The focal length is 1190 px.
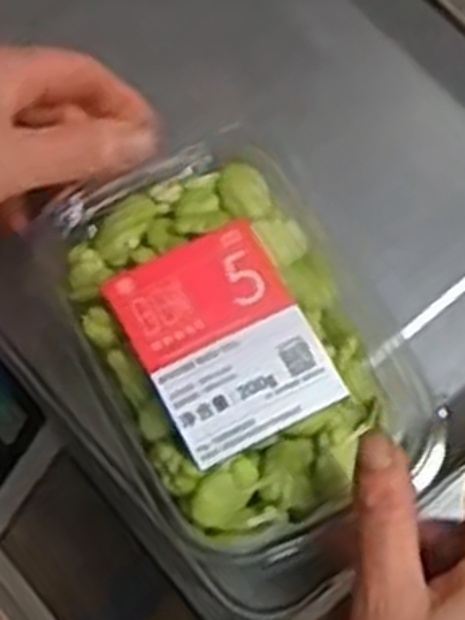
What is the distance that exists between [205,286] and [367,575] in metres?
0.128

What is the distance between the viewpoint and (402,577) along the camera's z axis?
37.0 cm

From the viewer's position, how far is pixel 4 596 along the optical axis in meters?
0.552

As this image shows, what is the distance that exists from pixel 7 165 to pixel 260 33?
16.5 centimetres

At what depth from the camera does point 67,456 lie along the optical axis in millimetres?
500

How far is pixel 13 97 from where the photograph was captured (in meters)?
0.430

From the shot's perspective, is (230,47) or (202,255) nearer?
(202,255)

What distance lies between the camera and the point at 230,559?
1.398 feet

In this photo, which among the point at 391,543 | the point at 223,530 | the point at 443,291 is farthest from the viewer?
the point at 443,291

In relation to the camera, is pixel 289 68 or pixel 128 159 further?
pixel 289 68

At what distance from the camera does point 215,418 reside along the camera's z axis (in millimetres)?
423

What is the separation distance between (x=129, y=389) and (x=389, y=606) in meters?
0.132

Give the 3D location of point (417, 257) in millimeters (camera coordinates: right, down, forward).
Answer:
(76, -22, 486)

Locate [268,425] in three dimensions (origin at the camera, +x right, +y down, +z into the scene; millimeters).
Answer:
(13, 41, 422)

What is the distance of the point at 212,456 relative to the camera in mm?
420

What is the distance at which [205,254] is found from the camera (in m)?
0.450

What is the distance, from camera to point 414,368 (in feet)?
1.528

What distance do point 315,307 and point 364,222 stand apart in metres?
0.062

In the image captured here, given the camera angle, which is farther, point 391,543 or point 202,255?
point 202,255

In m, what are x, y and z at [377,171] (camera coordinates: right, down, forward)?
(0.061, -0.059, 0.501)

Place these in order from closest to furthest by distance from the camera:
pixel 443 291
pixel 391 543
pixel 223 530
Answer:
pixel 391 543 → pixel 223 530 → pixel 443 291

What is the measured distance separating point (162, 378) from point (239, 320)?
3.6 cm

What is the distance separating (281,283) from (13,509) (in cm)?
17.1
